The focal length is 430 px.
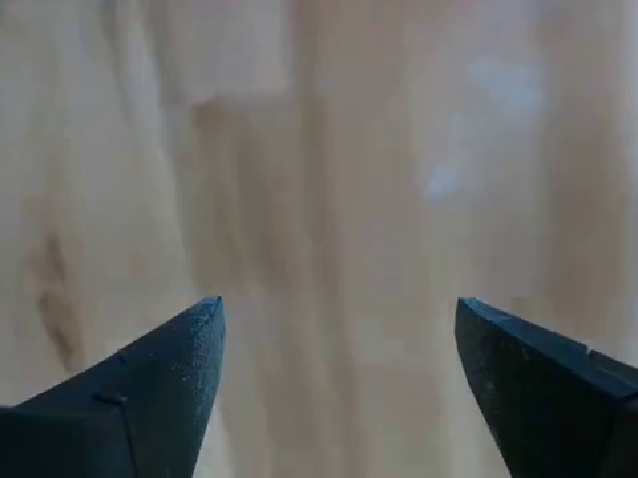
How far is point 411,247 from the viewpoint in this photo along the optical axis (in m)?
0.16

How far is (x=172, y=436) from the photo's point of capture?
0.07 m

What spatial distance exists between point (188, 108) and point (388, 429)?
0.14m

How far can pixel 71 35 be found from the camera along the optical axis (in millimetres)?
144

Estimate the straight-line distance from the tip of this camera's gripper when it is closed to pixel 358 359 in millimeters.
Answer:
64

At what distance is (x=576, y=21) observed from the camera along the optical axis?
15.6 cm

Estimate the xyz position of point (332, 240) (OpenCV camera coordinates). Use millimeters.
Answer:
(5, 1, 160)

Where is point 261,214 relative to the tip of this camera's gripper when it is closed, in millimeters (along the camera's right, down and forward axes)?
(-28, -28, 47)

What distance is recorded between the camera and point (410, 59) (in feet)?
0.51

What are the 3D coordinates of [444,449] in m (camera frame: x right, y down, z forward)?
(0.050, 0.085, 0.174)

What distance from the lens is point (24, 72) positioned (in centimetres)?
14.4

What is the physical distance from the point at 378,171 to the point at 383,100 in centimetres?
2.5

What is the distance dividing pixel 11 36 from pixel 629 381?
0.19 m

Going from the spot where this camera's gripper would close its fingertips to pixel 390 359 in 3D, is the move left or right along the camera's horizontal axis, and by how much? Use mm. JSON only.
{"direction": "right", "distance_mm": 21}

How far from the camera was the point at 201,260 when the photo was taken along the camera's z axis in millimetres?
157

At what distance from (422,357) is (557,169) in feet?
0.29

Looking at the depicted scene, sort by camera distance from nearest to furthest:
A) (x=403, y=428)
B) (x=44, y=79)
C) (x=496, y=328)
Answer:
(x=496, y=328)
(x=44, y=79)
(x=403, y=428)

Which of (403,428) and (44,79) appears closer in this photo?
(44,79)

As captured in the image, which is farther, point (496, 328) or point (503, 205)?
point (503, 205)

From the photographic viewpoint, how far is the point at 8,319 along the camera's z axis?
154mm

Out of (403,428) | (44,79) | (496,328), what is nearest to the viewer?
(496,328)

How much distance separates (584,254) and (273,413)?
0.441 feet

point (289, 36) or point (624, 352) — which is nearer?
point (289, 36)

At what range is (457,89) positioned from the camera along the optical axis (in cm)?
15.6

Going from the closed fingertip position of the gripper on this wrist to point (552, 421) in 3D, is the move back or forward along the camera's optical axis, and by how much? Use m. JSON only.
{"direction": "back", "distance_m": 0.036}

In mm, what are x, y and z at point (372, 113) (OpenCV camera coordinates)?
(19, -45, 155)

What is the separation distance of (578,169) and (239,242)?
0.13 metres
